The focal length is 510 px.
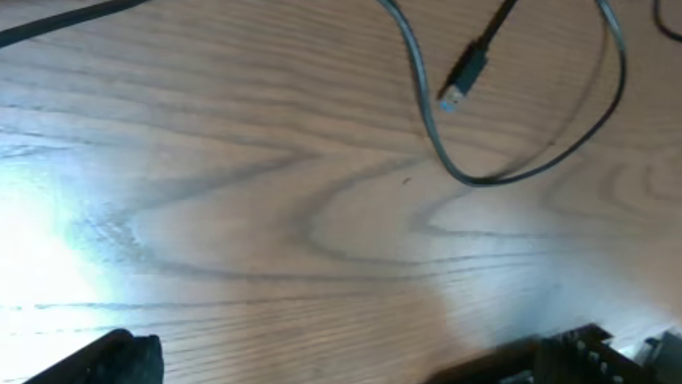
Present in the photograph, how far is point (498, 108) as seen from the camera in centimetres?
34.0

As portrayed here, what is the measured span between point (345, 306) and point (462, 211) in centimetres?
10.8

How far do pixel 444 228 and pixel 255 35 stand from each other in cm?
19.8

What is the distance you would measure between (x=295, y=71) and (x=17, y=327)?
0.545 feet

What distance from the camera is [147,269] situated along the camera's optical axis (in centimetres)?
24.2

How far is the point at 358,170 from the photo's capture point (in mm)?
291

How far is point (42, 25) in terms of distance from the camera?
0.587 ft

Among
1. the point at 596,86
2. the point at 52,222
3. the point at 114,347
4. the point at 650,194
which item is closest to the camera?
the point at 114,347

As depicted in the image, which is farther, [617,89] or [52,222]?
[617,89]

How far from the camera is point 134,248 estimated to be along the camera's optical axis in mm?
234

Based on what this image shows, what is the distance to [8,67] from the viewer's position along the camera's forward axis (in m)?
0.18

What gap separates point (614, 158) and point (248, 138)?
36.7 cm

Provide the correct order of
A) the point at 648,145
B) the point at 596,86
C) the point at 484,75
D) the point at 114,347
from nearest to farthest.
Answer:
the point at 114,347 → the point at 484,75 → the point at 596,86 → the point at 648,145

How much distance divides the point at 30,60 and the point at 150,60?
0.04 meters

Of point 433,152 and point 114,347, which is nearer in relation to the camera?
point 114,347

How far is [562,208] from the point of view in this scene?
1.451 feet

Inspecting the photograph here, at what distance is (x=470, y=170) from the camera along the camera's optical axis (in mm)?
349

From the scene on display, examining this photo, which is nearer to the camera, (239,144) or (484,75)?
(239,144)

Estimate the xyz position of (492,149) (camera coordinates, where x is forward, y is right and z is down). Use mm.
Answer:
(352, 106, -30)

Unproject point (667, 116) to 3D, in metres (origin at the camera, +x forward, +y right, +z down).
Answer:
(0.489, 0.322, -0.075)

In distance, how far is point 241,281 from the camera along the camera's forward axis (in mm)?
277

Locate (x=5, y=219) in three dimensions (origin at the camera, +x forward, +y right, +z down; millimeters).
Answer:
(199, -131, 11)
